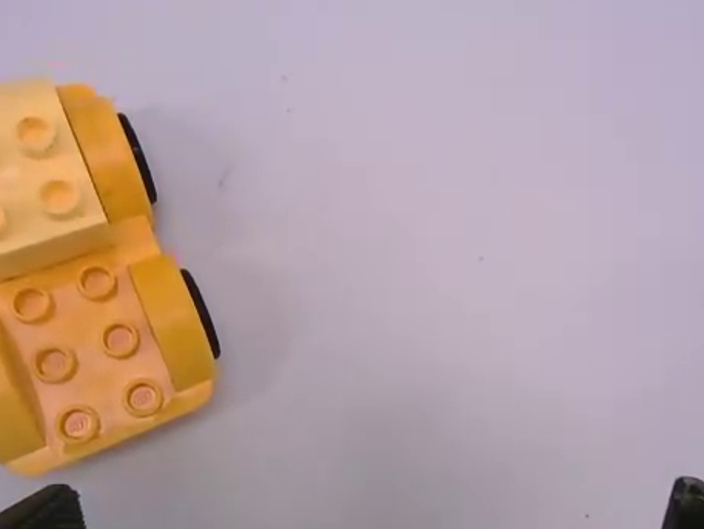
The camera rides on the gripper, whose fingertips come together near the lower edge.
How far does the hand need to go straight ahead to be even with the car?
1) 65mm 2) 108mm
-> 1
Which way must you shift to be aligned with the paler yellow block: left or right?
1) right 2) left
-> 2
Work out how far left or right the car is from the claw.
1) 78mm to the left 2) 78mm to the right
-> 1
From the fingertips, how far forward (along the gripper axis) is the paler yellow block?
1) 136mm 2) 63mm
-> 2
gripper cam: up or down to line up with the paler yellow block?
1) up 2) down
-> 1
